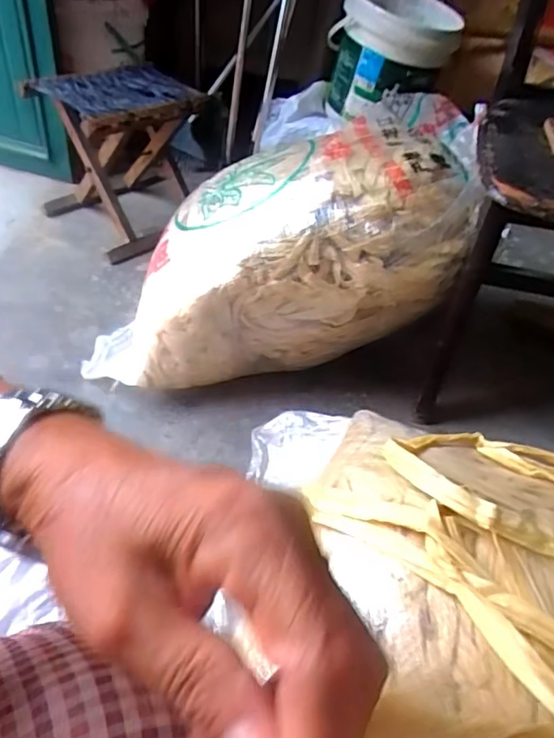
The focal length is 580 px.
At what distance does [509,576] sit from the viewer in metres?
0.49

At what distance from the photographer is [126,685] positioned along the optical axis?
0.734ft

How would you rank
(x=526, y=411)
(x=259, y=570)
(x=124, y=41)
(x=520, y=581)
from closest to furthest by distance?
1. (x=259, y=570)
2. (x=520, y=581)
3. (x=526, y=411)
4. (x=124, y=41)

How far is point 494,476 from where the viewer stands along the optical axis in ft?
2.06

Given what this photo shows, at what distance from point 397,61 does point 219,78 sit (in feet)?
1.62

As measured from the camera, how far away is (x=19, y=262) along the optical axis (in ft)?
3.86

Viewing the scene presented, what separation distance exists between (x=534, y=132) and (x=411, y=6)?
98.5 cm

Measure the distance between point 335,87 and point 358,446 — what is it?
1.06m

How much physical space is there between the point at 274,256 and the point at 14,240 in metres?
0.71

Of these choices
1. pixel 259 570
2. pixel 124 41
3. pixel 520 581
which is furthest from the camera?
pixel 124 41

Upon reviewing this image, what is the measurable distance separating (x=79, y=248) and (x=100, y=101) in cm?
29.5

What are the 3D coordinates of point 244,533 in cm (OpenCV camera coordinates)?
(-0.8, 4.2, 14.7)

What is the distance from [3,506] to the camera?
19.5cm

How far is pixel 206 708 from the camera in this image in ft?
0.47

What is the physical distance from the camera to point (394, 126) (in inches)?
34.79

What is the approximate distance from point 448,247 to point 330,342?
21.7cm

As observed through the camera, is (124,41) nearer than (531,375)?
No

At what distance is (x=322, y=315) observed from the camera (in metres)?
0.84

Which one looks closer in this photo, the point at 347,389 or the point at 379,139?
the point at 379,139

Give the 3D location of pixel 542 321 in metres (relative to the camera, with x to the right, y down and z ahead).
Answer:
(0.514, -0.092, 1.127)

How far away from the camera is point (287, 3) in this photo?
1.58 metres

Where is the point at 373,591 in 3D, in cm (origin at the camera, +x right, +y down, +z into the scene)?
(8.6, 19.8, 51.7)

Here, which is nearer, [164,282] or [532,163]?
[532,163]
